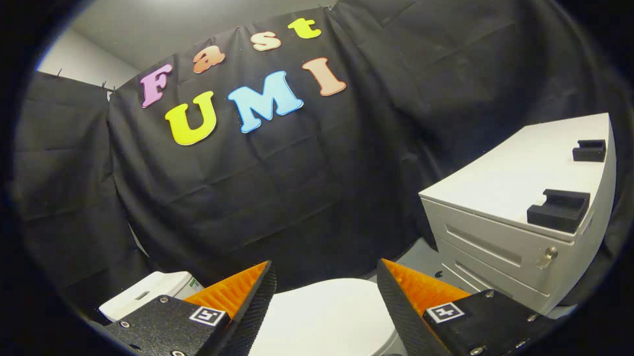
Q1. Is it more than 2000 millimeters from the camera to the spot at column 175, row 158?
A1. no

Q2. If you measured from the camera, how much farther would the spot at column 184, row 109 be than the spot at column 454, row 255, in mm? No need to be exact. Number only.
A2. 597

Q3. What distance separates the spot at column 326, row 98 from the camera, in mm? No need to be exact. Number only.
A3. 1131

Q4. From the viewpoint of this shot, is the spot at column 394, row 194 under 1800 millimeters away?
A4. yes

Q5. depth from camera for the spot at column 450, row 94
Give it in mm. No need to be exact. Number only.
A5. 760

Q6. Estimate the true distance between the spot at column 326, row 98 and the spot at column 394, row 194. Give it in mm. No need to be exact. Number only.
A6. 759

